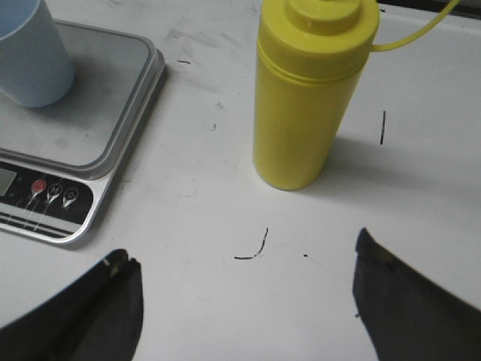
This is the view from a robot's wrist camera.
Is the bottle @ x=314, y=43 positioned to the left or right of the gripper in this frame? Tell me briefly.
Answer: It's right for the bottle @ x=314, y=43.
Say whether I should move up or down, in my camera's view, to point at the bottle @ x=314, y=43. Tell me briefly.
Answer: Up.
i need the depth for the bottle @ x=314, y=43
Measure in inches. Tell me briefly.
Answer: The bottle @ x=314, y=43 sits about 7.1 inches away.
